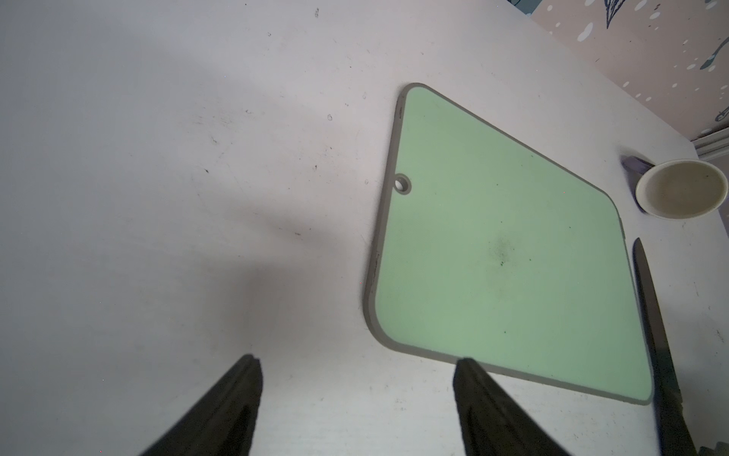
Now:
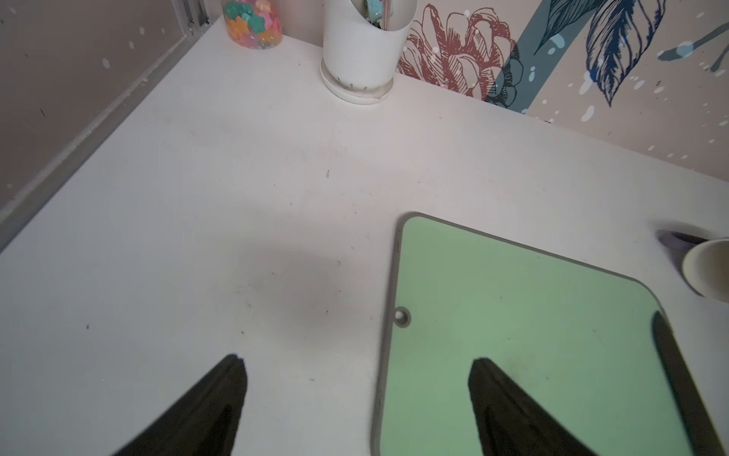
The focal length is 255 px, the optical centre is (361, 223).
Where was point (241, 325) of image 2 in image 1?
[205, 164]
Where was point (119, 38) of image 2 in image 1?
out of view
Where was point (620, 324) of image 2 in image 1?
[588, 224]
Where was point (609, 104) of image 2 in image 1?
[607, 24]
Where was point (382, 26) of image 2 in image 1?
out of view
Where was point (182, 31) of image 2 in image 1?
out of view
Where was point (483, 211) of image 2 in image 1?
[484, 102]
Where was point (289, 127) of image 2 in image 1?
out of view
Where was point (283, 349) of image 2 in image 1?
[263, 200]
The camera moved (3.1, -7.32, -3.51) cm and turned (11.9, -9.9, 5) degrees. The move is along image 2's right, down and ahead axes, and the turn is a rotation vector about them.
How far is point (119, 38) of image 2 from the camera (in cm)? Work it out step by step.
Match in image 1: out of view, so can't triangulate
Estimated depth ~ 34.0 cm
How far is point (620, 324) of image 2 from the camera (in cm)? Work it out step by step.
Match in image 1: (588, 224)
Lens distortion: small
With the camera's turn undone = (588, 224) rotated by (-11.9, 9.9, -5) degrees = (689, 257)
Shift in x = 689 - 620 = 69 px
Pixels from centre = 689 - 361 = 328 px
Depth = (focal length * move right - pixels from centre * move ahead) / shift = (255 * 3.1 - 328 * (-3.51)) / 69 = (790.5 - (-1151.28)) / 69 = 1941.78 / 69 = 28.1 cm
